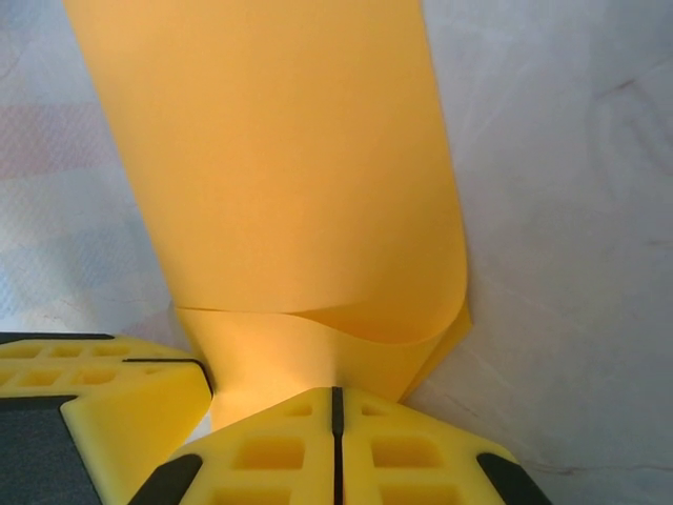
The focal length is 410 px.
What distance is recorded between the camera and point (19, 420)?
0.091 meters

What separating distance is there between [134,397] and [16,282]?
0.189 meters

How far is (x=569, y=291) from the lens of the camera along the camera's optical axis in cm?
5.9

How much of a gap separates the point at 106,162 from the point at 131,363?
0.062 metres

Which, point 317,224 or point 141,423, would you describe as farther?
point 141,423

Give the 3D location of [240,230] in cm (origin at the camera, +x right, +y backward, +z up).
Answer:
(-2.2, -10.0, 0.6)

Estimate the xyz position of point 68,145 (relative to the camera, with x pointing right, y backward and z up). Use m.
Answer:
(-0.090, -0.141, 0.037)

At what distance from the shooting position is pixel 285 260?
0.093 metres

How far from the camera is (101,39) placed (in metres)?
0.109

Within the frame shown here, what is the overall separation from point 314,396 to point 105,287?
114 mm

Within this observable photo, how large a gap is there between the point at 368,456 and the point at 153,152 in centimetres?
9.3

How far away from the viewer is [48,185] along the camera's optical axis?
0.163 m

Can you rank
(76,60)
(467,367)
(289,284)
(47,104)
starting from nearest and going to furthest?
1. (467,367)
2. (289,284)
3. (76,60)
4. (47,104)

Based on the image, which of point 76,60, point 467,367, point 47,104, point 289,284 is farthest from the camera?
point 47,104

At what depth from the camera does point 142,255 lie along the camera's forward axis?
0.133m

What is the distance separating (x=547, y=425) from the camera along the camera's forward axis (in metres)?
0.067

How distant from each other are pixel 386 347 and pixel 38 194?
0.549 feet

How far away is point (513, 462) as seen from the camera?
60mm

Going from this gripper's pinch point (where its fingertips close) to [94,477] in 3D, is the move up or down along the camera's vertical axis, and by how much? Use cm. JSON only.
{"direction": "down", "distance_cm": 1.8}

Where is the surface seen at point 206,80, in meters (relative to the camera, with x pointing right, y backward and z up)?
(-0.027, -0.090, 0.038)

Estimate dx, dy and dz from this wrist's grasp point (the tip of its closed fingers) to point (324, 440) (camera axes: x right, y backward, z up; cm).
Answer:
(-0.3, 2.6, 0.5)

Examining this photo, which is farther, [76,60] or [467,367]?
[76,60]

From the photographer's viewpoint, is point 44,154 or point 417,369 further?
point 44,154

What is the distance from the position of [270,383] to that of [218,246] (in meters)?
0.039

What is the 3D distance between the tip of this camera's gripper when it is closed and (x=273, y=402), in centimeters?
2.8

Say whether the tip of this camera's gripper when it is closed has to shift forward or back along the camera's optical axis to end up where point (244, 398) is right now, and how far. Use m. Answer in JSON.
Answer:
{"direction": "forward", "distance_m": 0.029}

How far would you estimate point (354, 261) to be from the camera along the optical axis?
81 millimetres
